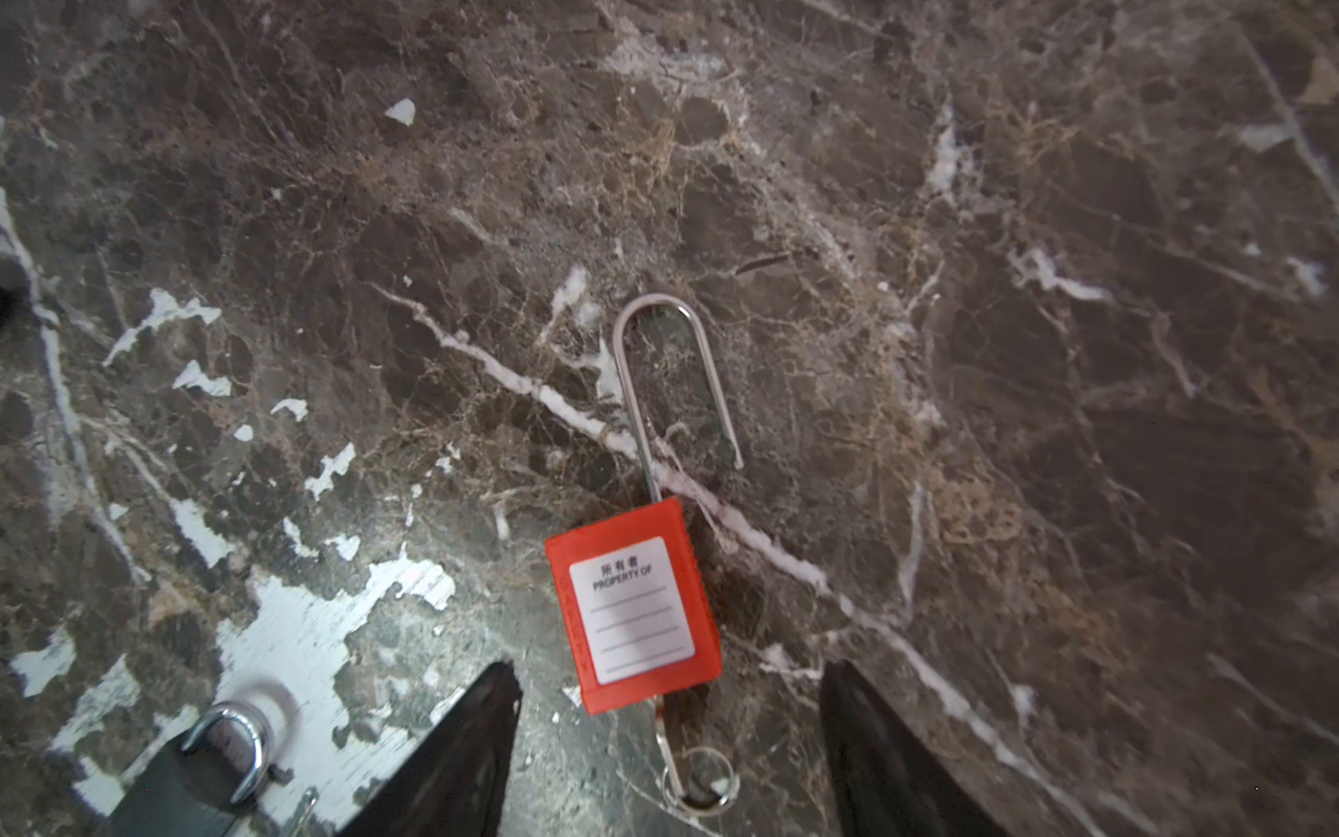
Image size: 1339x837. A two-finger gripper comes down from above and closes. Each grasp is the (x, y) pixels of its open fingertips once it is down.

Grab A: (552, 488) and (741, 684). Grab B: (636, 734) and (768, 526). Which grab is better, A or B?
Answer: A

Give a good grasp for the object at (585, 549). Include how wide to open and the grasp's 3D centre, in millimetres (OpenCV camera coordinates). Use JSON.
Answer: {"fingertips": [[543, 618], [737, 558]], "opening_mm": 62, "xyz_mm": [-8, 48, 142]}

